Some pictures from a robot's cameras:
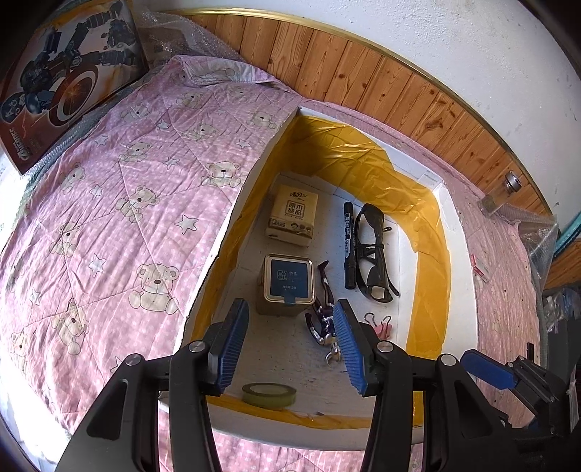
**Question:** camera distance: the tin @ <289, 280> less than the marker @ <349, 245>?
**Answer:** Yes

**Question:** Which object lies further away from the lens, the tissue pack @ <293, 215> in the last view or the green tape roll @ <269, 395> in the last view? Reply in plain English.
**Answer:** Of the two, the tissue pack @ <293, 215> in the last view and the green tape roll @ <269, 395> in the last view, the farther is the tissue pack.

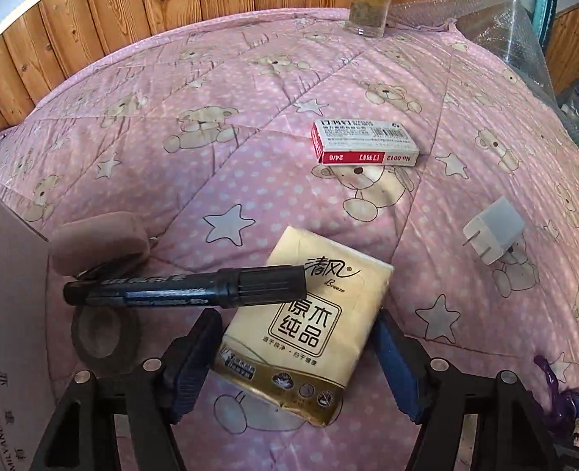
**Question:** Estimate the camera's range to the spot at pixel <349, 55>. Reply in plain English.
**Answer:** The distance from the camera to the spot at pixel <349, 55> is 263 mm.

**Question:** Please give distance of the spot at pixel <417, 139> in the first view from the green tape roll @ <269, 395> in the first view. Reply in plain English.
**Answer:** The actual distance between the spot at pixel <417, 139> in the first view and the green tape roll @ <269, 395> in the first view is close to 712 mm.

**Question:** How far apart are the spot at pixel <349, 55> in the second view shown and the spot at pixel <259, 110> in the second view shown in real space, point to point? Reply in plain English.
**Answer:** The estimated distance from the spot at pixel <259, 110> in the second view shown to the spot at pixel <349, 55> in the second view shown is 171 mm.

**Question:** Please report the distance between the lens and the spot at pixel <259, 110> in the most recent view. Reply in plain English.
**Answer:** The spot at pixel <259, 110> in the most recent view is at a depth of 197 mm.

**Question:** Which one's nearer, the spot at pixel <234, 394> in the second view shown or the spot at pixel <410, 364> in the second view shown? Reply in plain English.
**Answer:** The spot at pixel <234, 394> in the second view shown and the spot at pixel <410, 364> in the second view shown differ in depth, and the closer of them is the spot at pixel <410, 364> in the second view shown.

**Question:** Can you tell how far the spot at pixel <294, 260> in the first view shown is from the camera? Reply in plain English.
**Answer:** The spot at pixel <294, 260> in the first view shown lies at roughly 209 mm from the camera.

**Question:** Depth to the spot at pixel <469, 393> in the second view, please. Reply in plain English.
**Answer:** The range from the camera to the spot at pixel <469, 393> in the second view is 56 mm.

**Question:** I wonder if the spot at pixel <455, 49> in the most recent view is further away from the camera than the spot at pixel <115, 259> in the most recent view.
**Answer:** Yes

